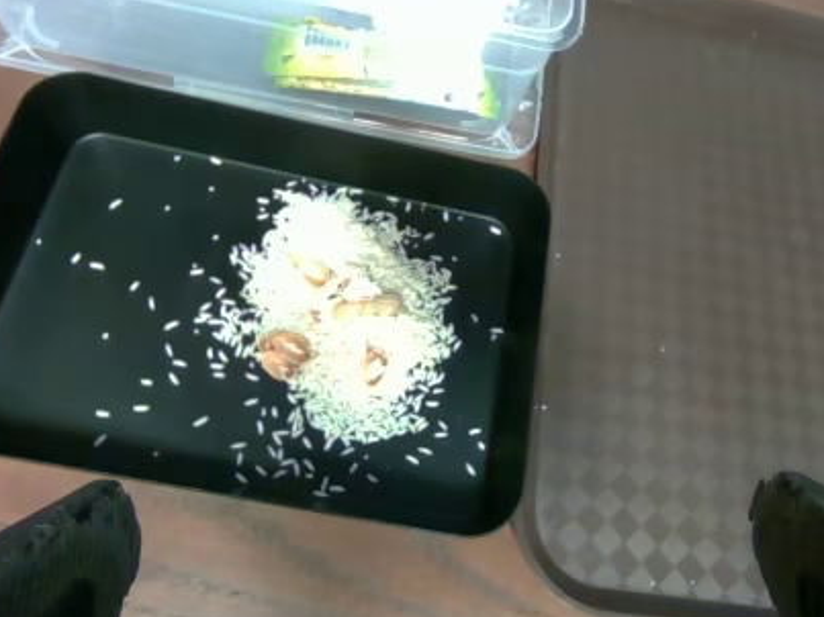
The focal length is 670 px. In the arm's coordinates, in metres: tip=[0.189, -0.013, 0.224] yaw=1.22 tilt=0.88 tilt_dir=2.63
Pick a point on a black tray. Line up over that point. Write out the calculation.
Black tray: pixel (7, 370)
Where the gripper would land: (343, 547)
Offset right in the image ≈ -0.164 m
Offset up in the image ≈ 0.075 m
Image right, in the arm's axes = (cos(yaw), sin(yaw)) = (cos(1.22), sin(1.22)) = (0.344, 0.939)
Image up, in the arm's axes = (-sin(yaw), cos(yaw)) = (-0.939, 0.344)
Move = offset right × image right + offset up × image up = -0.164 × (0.344, 0.939) + 0.075 × (-0.939, 0.344) = (-0.127, -0.128) m
Target = tip + move = (0.189, -0.013) + (-0.127, -0.128) = (0.062, -0.141) m
Length of the move = √((-0.127)² + (-0.128)²) = 0.180 m
Lined up before the move (within 0.02 m)? 0.180 ≥ 0.02, so no
